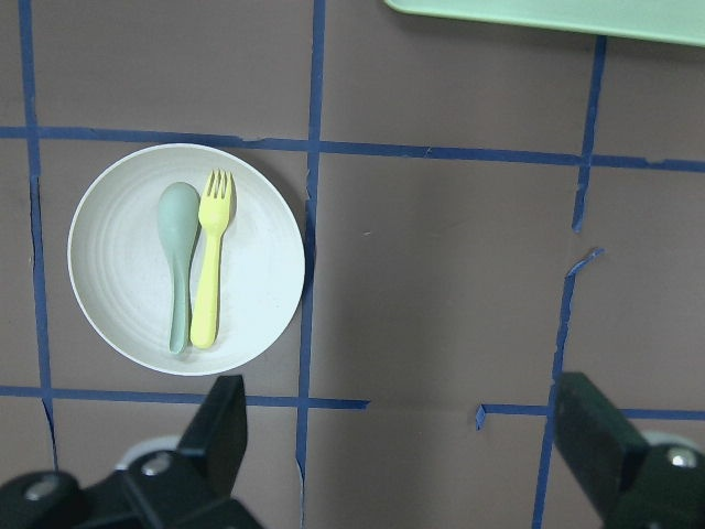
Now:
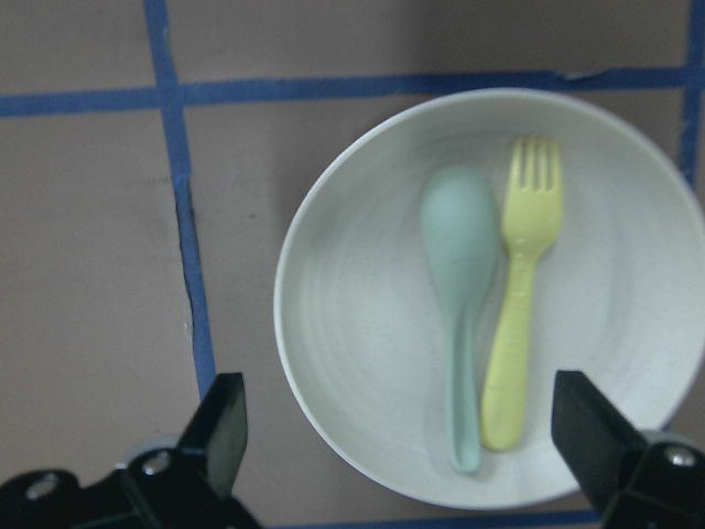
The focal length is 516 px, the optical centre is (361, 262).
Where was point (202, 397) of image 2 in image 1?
[36, 301]
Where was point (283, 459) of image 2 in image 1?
[81, 347]
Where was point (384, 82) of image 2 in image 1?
[144, 135]
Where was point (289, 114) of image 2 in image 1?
[93, 147]
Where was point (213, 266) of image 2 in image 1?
[47, 225]
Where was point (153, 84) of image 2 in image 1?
[24, 125]
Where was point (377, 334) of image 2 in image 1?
[138, 274]
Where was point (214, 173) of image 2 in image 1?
[51, 175]
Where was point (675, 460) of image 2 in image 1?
on the gripper
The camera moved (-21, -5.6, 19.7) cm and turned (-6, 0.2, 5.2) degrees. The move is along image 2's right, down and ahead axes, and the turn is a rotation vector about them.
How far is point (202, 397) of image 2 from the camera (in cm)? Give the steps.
Same point in image 1: (36, 301)
Lens distortion: small
With the camera's turn undone = (36, 301) rotated by (6, -0.2, -5.2) degrees = (38, 276)
Disparity in x = 38 - 202 = -164 px
Pixels from centre = 38 - 361 = -323 px
Depth = (focal length * move right - pixels from centre * move ahead) / disparity = (516 * (-21) - (-323) * 19.7) / (-164) = (-10836 - (-6363.1)) / (-164) = -4472.9 / (-164) = 27.3 cm
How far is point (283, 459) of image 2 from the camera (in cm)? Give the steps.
Same point in image 1: (81, 347)
Lens distortion: small
With the camera's turn undone = (81, 347) rotated by (6, -0.2, -5.2) degrees = (89, 317)
Disparity in x = 89 - 283 = -194 px
Pixels from centre = 89 - 361 = -272 px
Depth = (focal length * move right - pixels from centre * move ahead) / disparity = (516 * (-21) - (-272) * 19.7) / (-194) = (-10836 - (-5358.4)) / (-194) = -5477.6 / (-194) = 28.2 cm
